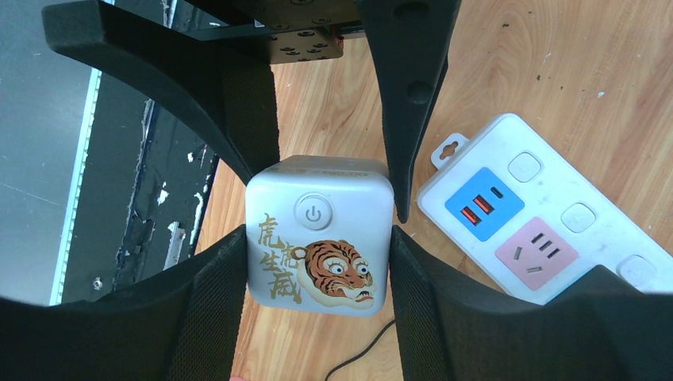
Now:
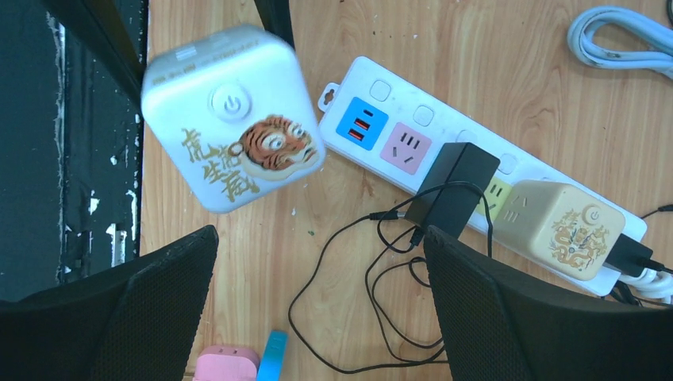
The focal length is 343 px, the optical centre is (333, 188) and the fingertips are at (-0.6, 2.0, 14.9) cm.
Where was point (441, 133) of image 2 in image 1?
[598, 250]
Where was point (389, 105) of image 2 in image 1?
[530, 190]
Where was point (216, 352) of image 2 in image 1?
out of view
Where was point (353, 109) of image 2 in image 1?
[477, 183]
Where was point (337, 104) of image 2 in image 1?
[458, 169]
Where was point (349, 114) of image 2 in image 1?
[470, 188]
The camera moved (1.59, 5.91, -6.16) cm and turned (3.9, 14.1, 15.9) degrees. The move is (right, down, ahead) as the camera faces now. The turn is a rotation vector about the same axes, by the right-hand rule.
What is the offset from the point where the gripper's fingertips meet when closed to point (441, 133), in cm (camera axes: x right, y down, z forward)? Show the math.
Same point in image 1: (598, 250)
Lens distortion: small
Without the rotation = (598, 250) rotated by (-3.9, -14.1, -15.9) degrees = (493, 209)
Shift in y = 209 - 133 = 76 px
Pixels from centre = 209 - 188 = 21 px
Depth = (focal length · move down - pixels from centre · move ahead) / shift = (343 · 5.91 - 21 · (-6.16)) / 76 = (2027.13 - (-129.36)) / 76 = 2156.49 / 76 = 28.4 cm
Right of the camera = (x - centre x) · depth / focal length = (441 - 333) · 28.4 / 343 = 8.9 cm
Down from the camera = (y - centre y) · depth / focal length = (133 - 188) · 28.4 / 343 = -4.6 cm
Offset = (right, down, depth) - fingertips = (8.9, -4.6, 28.4) - (-0.6, 2.0, 14.9) = (9.5, -6.6, 13.5) cm
If I closed now, would that point be between the fingertips? no
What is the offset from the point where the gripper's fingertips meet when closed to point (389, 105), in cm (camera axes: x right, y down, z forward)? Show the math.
Same point in image 1: (530, 190)
Lens distortion: small
Without the rotation = (530, 190) rotated by (-3.9, -14.1, -15.9) degrees = (427, 174)
Shift in y = 174 - 105 = 69 px
Pixels from centre = 174 - 188 = -14 px
Depth = (focal length · move down - pixels from centre · move ahead) / shift = (343 · 5.91 - (-14) · (-6.16)) / 69 = (2027.13 - 86.24) / 69 = 1940.89 / 69 = 28.1 cm
Right of the camera = (x - centre x) · depth / focal length = (389 - 333) · 28.1 / 343 = 4.6 cm
Down from the camera = (y - centre y) · depth / focal length = (105 - 188) · 28.1 / 343 = -6.8 cm
Offset = (right, down, depth) - fingertips = (4.6, -6.8, 28.1) - (-0.6, 2.0, 14.9) = (5.2, -8.8, 13.2) cm
If I closed now, would that point be between the fingertips? no
